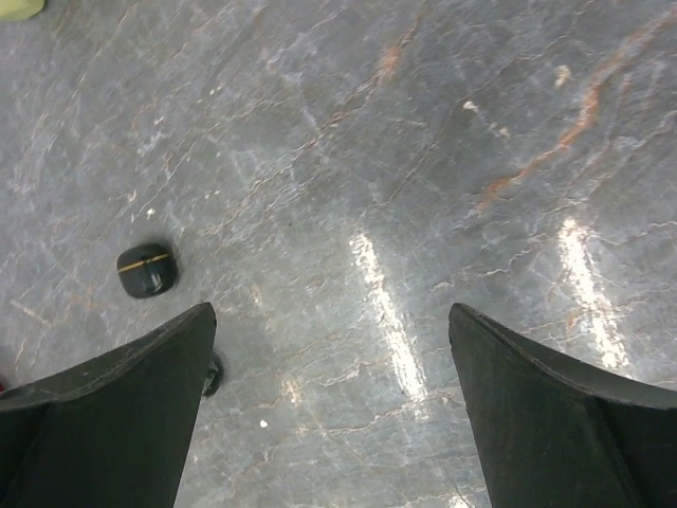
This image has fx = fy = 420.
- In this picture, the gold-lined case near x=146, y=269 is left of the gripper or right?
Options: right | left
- left
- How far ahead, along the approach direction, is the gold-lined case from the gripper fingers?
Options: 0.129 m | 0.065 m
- 0.129 m
